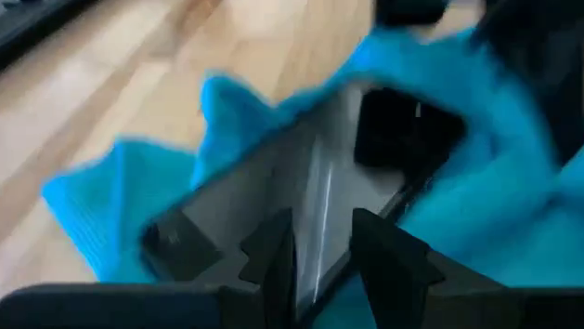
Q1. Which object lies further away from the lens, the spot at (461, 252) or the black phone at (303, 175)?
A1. The black phone at (303, 175).

